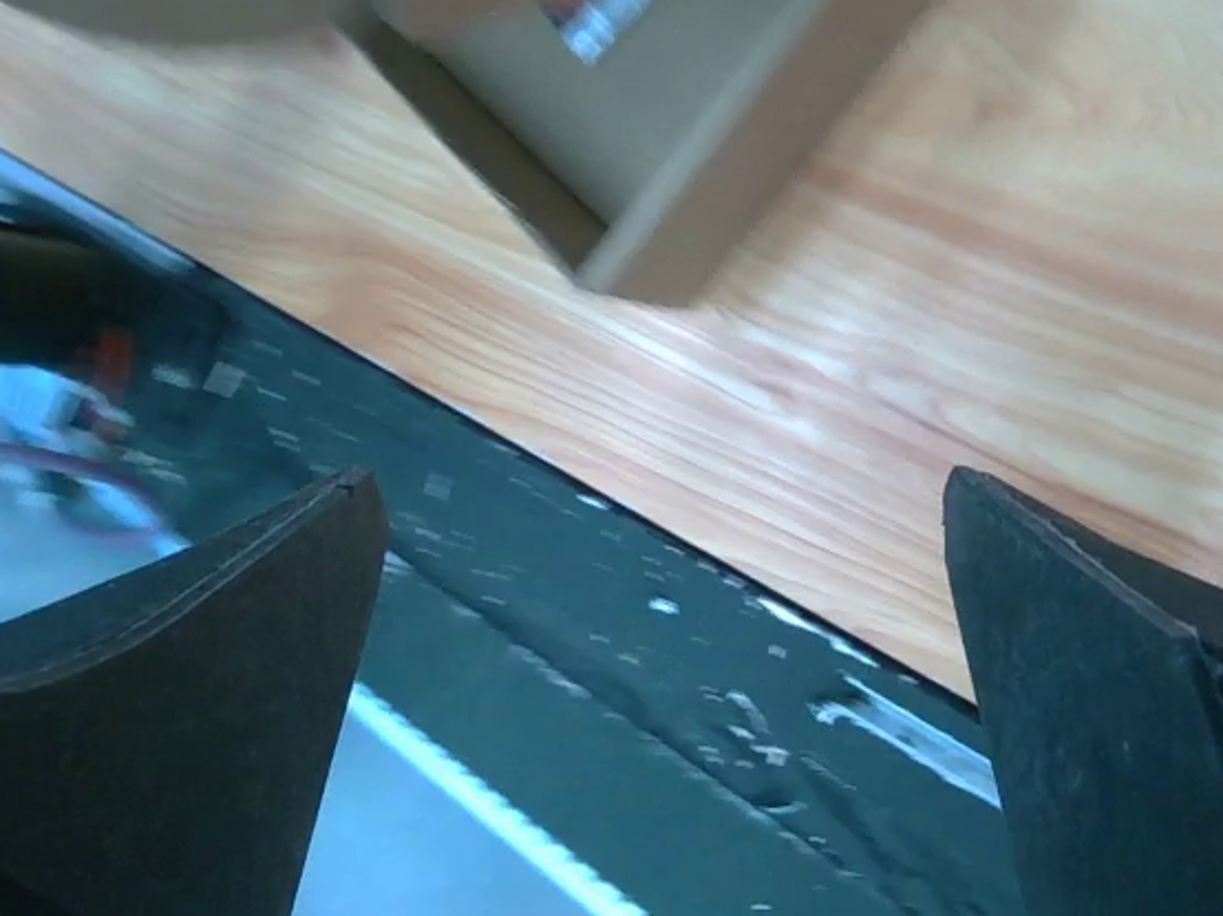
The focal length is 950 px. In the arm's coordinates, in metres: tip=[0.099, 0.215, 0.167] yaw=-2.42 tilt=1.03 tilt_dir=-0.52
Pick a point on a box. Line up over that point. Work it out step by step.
Box: at (641, 144)
Going straight down, the gripper lands at: (894, 471)
Offset right in the image: about -0.085 m
Offset up in the image: about 0.114 m
Image right, in the arm's axes = (cos(yaw), sin(yaw)) = (cos(-2.42), sin(-2.42)) = (-0.751, -0.661)
Image up, in the arm's axes = (-sin(yaw), cos(yaw)) = (0.661, -0.751)
Move = offset right * image right + offset up * image up = -0.085 * (-0.751, -0.661) + 0.114 * (0.661, -0.751) = (0.139, -0.029) m
New position = tip + move = (0.099, 0.215) + (0.139, -0.029) = (0.238, 0.186) m
Distance to move = sqrt(0.139^2 + (-0.029)^2) = 0.142 m
Lined up before the move (within 0.02 m)? 0.142 >= 0.02, so no
